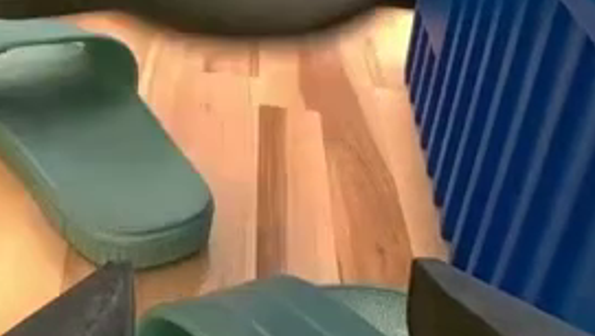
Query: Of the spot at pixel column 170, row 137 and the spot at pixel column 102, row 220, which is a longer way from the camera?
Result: spot at pixel column 170, row 137
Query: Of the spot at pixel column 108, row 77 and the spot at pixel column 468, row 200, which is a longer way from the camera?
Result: spot at pixel column 108, row 77
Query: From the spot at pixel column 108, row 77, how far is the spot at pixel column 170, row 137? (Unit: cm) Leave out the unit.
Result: 5.9
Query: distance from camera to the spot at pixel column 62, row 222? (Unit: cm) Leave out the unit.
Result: 35.8
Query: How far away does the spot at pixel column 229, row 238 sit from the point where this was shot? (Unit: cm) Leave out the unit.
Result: 39.0
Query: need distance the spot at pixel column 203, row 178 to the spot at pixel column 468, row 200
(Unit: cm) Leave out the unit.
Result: 13.8
